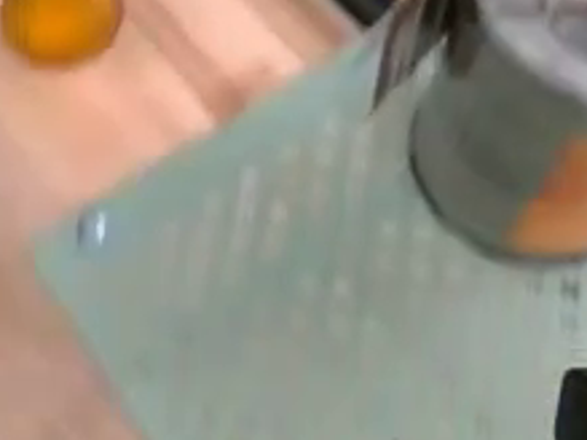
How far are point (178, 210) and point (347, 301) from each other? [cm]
~6.1 centimetres
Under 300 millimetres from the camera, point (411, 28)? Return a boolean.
true
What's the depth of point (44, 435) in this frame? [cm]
The camera is 37.8 centimetres from point (44, 435).
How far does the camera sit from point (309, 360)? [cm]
I'd estimate 26.1 centimetres.
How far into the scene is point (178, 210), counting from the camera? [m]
I'd say 0.278 metres.
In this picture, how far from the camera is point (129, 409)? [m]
That's 0.251 metres.
